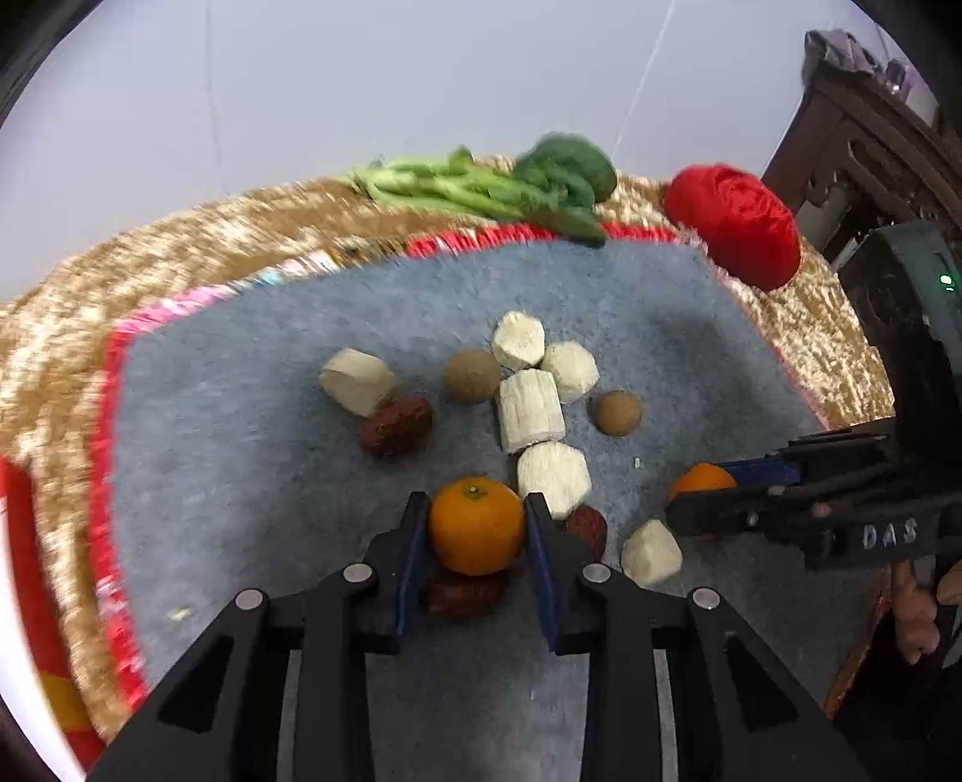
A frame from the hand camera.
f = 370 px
**Hey, can you tell me whether the brown round fruit located at (472, 373) is closer to the camera or farther from it than the red cloth ball?
a. closer b. farther**
a. closer

**Compared to the brown round fruit located at (472, 373), does the red cloth ball lie to the left or the right in this wrist-camera image?
a. right b. left**
a. right

**Is the 2 in finger gap wide enough to fit the brown round fruit located at (472, 373)?
a. No b. Yes**
b. Yes

**Choose right or left: where is the red cloth ball relative to the gold cloth located at (262, 224) in the photo?
a. right b. left**
a. right

**Choose up or down. In the frame, which way is the red cloth ball from the brown round fruit located at (472, 373)?
a. down b. up**
b. up

**Which direction in the image, down or up, should the brown round fruit located at (472, 373) be moved toward the gold cloth located at (262, 224)?
a. down b. up**
b. up

